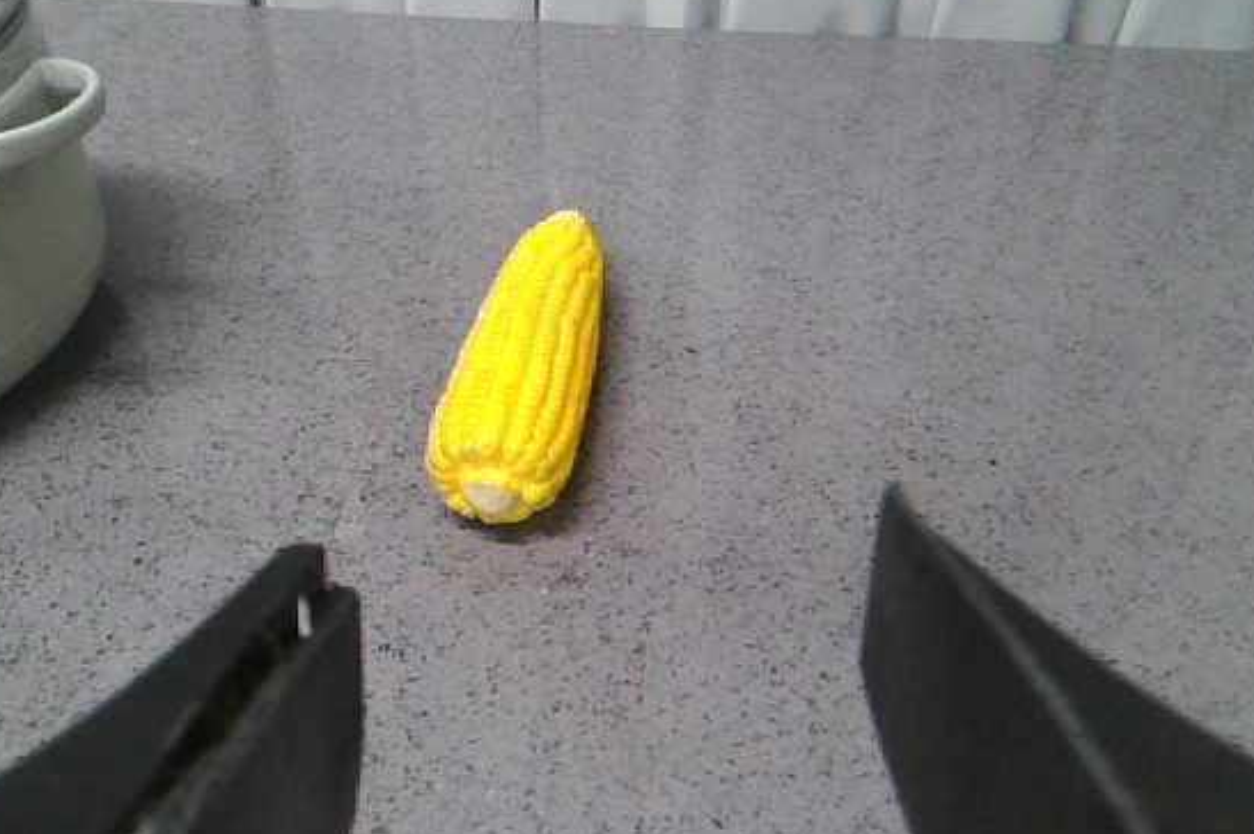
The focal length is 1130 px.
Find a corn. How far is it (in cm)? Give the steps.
Pixel: (512, 404)
Edges: (465, 345), (591, 387)
Size in the image = √((591 − 465)² + (387 − 345)²) = 133 px
Actual size ≈ 4.9 cm
Depth = focal length × actual size / size in the image = 1130 × 4.9 / 133 = 41.6 cm
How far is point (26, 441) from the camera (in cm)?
43.0
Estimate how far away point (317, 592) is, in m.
0.10
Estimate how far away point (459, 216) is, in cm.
56.9
